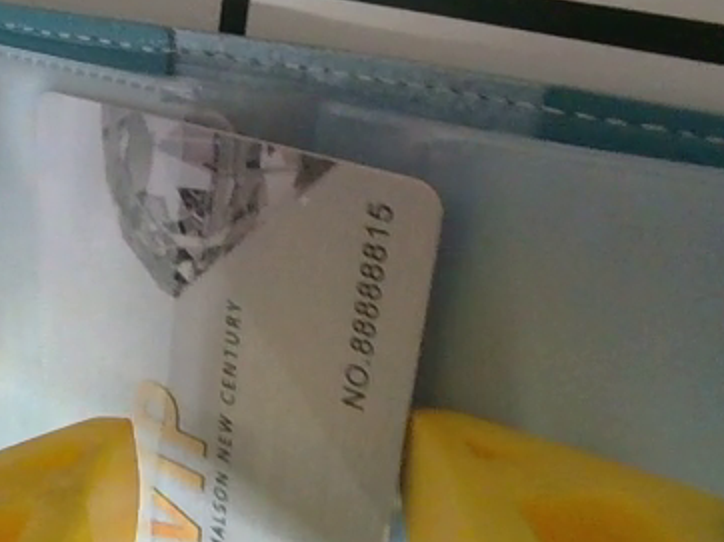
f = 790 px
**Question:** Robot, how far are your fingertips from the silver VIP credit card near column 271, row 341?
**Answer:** approx. 14 millimeters

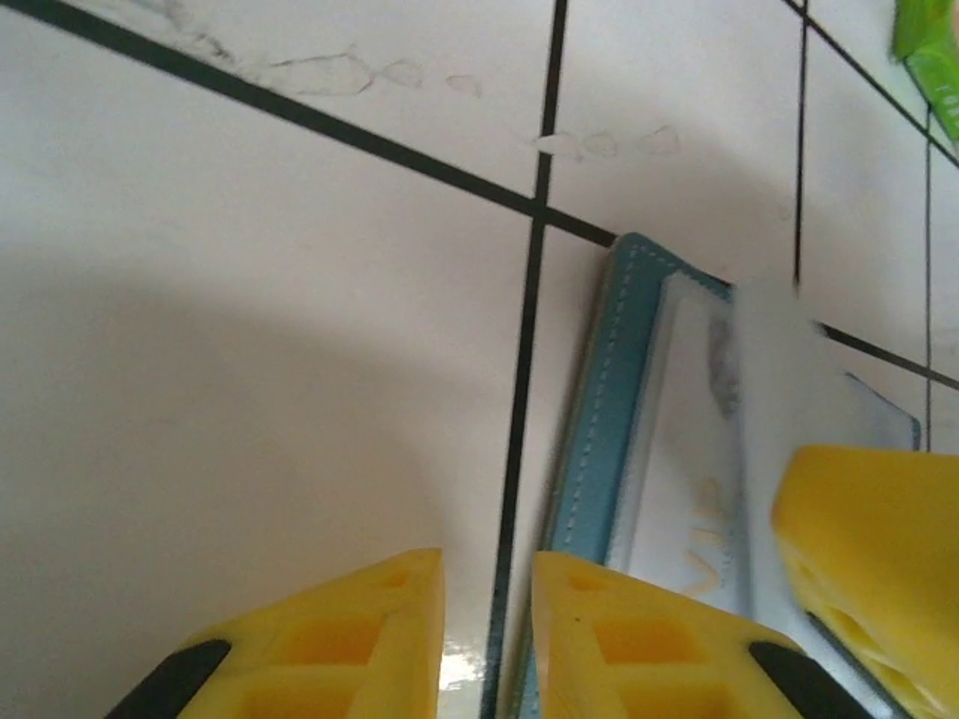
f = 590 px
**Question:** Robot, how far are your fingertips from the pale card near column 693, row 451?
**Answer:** approx. 62 millimeters

